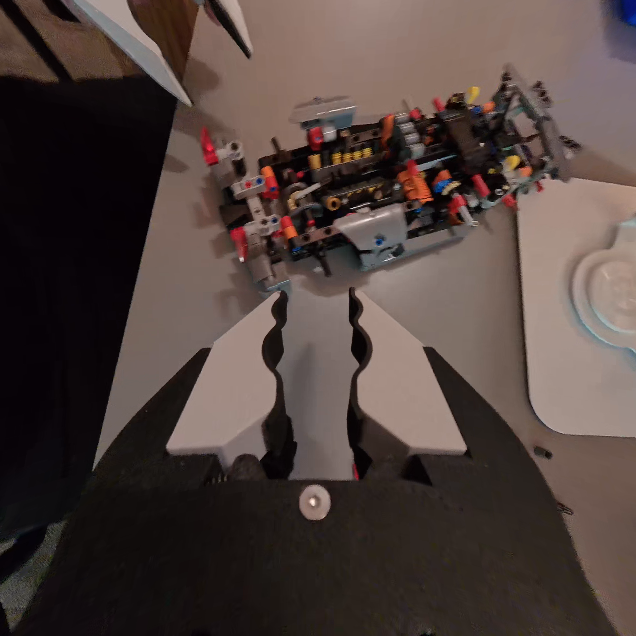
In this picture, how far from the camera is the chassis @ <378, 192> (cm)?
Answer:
~18.6 centimeters
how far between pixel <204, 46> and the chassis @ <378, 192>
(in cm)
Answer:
~20.7 centimeters
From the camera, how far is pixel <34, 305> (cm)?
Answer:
~23.2 centimeters
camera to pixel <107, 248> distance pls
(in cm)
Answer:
~25.3 centimeters
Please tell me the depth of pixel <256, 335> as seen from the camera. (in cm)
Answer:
~9.8 centimeters
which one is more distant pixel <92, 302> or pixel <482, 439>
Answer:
Pixel <92, 302>
